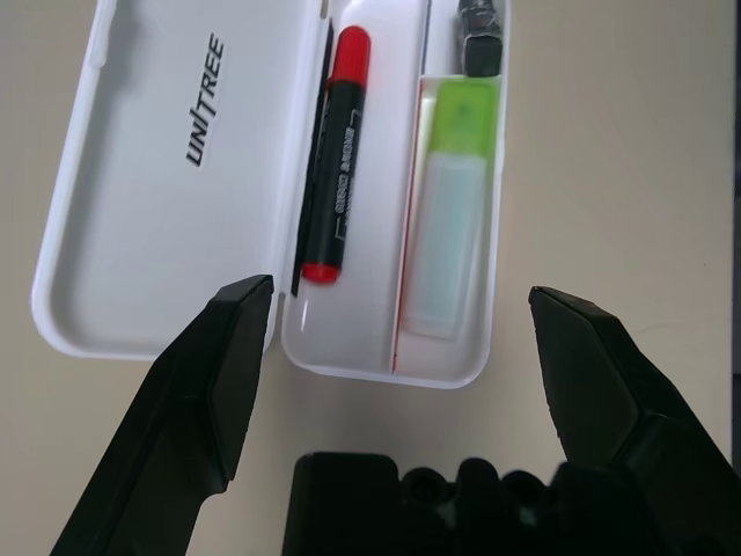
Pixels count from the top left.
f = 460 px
(1) To get the lid over to the green cap at 464,122, would it have to go right or left in the image? Format: JSON
Solution: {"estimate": "right"}
(2) In this image, would the lid be right or left of the red cap at 353,43? Format: JSON
Solution: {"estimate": "left"}
(3) In the image, is the lid up or down from the red cap at 353,43? Format: JSON
Solution: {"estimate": "down"}
(4) Does the green cap at 464,122 have a width below 5 cm? Format: JSON
Solution: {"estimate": true}
